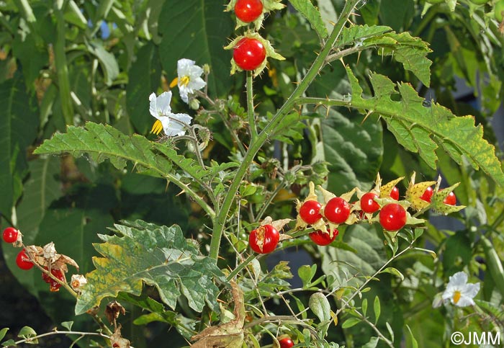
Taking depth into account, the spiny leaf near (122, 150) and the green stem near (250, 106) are 7.6 centimeters apart.
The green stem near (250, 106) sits 54.9 centimeters from the camera.
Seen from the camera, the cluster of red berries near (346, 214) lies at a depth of 54.4 centimeters.
